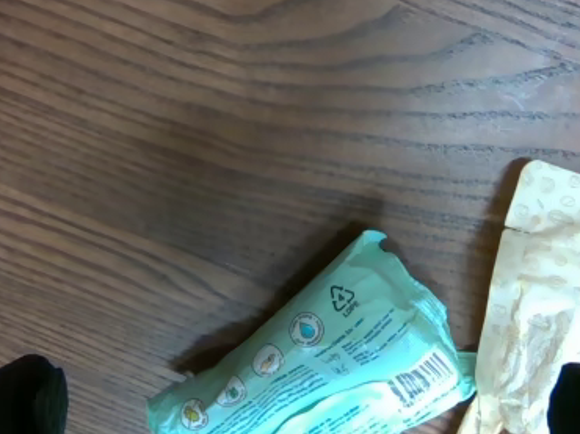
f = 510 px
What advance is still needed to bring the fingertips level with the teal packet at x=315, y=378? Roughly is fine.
8 centimeters

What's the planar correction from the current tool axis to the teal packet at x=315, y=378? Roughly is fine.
right: 1 centimeter, down: 7 centimeters

